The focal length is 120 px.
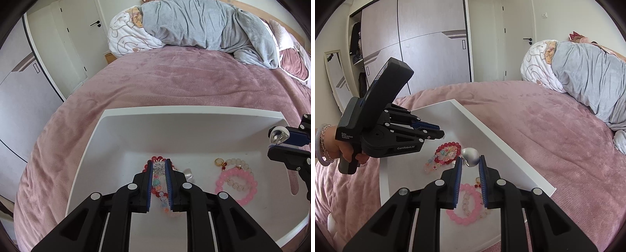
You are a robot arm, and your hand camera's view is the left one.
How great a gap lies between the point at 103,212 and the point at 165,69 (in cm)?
46.2

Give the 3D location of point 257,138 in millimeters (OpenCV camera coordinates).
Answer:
(174, 9, 151)

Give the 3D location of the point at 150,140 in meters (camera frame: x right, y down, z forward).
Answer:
(-0.010, 0.011, 0.187)

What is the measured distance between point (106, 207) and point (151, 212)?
0.121 meters

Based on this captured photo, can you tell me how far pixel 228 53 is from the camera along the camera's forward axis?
1.646 ft

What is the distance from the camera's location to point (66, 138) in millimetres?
243

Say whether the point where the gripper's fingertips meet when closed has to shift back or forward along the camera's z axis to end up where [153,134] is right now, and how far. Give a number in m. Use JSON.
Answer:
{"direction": "forward", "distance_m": 0.044}

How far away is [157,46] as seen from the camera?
1.979ft

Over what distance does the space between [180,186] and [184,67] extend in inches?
18.15

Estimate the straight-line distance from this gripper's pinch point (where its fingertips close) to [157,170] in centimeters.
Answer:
0.7

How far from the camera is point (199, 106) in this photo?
13.7cm

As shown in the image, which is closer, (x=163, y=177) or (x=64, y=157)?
(x=163, y=177)

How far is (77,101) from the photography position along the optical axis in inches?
12.68

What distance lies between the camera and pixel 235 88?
30.3cm

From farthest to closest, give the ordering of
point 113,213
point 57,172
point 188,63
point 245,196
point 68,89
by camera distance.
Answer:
point 68,89
point 188,63
point 57,172
point 245,196
point 113,213

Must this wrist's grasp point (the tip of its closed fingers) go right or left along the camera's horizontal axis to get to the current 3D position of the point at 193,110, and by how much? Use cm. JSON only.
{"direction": "right", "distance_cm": 4.4}

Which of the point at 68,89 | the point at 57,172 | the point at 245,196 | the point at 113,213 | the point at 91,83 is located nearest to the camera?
the point at 113,213

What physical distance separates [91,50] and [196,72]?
6.405 feet

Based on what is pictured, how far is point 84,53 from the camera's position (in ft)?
4.760

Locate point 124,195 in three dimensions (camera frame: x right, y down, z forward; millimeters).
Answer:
(-21, 41, 69)

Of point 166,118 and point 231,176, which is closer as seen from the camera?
point 166,118

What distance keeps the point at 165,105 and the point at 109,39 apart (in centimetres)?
67.9

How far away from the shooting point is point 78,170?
105mm

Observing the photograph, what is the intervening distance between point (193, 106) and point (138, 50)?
0.687 metres

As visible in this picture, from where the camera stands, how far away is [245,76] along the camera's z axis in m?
0.330

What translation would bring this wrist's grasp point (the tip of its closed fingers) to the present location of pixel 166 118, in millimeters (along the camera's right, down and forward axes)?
(12, -54, 15)
